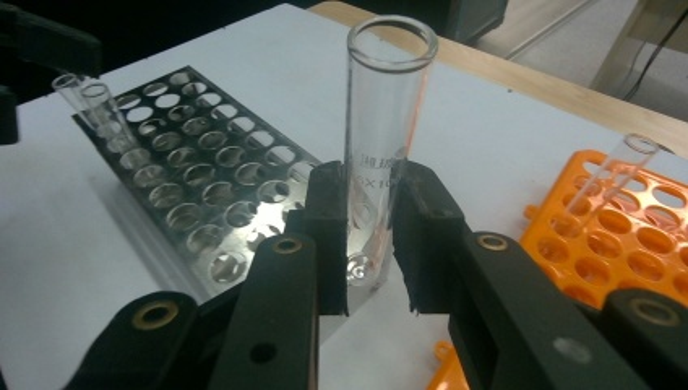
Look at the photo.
depth check: the point at (636, 340) beyond the point at (508, 140)? Write 1 for yes and 0 for no.
0
depth check: the point at (640, 138) beyond the point at (224, 38)? Write 1 for yes and 0 for no.
0
depth check: the point at (90, 311) beyond the point at (617, 83)? Write 1 for yes and 0 for no.
0
I'd like the distance from the camera to the point at (576, 252). [cm] Leave out the unit.
20.8
Tell me the distance between the point at (640, 138) and the point at (576, 252). [cm] Leave out the unit.
7.1
